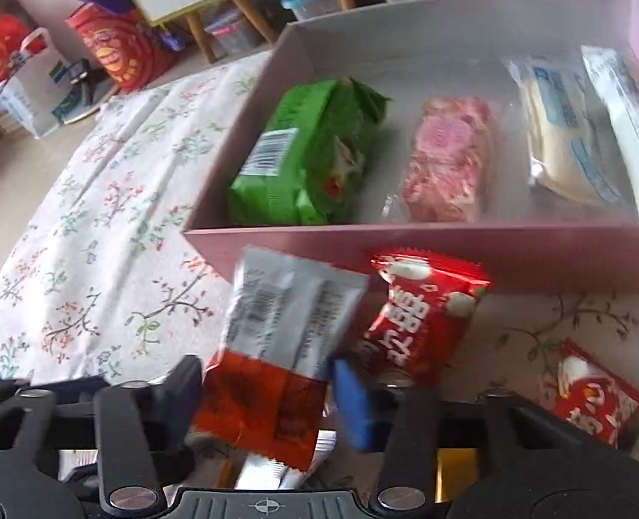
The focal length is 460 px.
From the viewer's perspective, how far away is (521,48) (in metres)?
0.261

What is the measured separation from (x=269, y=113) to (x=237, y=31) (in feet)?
3.367

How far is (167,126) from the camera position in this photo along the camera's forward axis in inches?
14.62

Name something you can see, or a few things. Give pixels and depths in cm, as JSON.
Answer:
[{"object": "pink bar", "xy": [449, 159], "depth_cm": 19.1}, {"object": "red packet", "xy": [422, 316], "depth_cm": 14.5}, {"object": "green pack", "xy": [305, 152], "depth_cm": 20.1}, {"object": "silver-and-orange packet", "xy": [285, 351], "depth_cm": 15.3}, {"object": "pink box", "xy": [500, 253], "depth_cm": 15.4}]

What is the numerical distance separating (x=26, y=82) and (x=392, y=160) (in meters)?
1.616

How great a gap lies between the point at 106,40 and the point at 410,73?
128.1 centimetres

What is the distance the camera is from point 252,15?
1061mm

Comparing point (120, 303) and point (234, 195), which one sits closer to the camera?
point (234, 195)

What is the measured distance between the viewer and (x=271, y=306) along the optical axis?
16.1 centimetres

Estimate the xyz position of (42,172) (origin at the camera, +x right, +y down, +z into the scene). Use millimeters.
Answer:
(-917, -292, 1310)

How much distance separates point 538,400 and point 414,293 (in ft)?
0.210

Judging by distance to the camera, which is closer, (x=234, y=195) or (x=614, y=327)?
(x=614, y=327)

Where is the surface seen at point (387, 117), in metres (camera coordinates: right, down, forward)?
(0.042, -0.086, 0.269)

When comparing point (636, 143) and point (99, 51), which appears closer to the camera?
point (636, 143)

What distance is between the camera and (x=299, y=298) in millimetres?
160

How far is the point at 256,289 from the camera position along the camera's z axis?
166mm

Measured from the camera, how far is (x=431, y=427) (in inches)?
3.07

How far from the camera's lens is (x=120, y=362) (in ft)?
0.744
